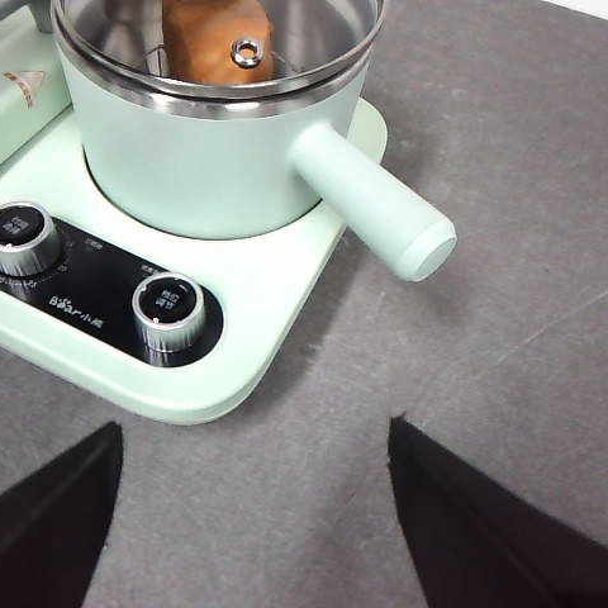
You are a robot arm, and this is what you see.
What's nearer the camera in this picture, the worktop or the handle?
the handle
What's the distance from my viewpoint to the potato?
28.3 centimetres
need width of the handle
2.9 centimetres
